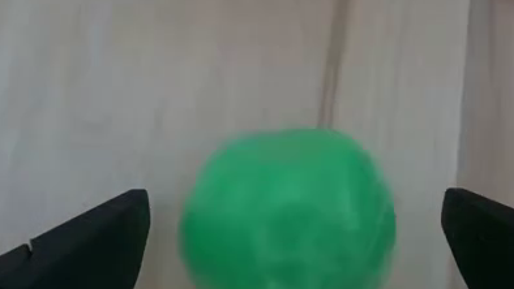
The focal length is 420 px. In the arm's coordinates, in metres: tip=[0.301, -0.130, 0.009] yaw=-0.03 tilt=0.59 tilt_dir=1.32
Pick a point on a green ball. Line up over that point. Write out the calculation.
Green ball: pixel (290, 234)
Spot straight below the gripper: (300, 212)
Gap right in the picture ≈ -0.006 m
Gap up in the picture ≈ -0.006 m
Picture right, in the arm's axes = (cos(yaw), sin(yaw)) = (cos(-0.03), sin(-0.03)) = (1.000, -0.030)
Picture up, in the arm's axes = (-sin(yaw), cos(yaw)) = (0.030, 1.000)
Move = gap right × picture right + gap up × picture up = -0.006 × (1.000, -0.030) + (-0.006) × (0.030, 1.000) = (-0.006, -0.006) m
New position = tip + move = (0.301, -0.130) + (-0.006, -0.006) = (0.295, -0.136) m
Distance to move = √((-0.006)² + (-0.006)²) = 0.008 m
Already lined up (within 0.02 m)? 0.008 < 0.02, so yes
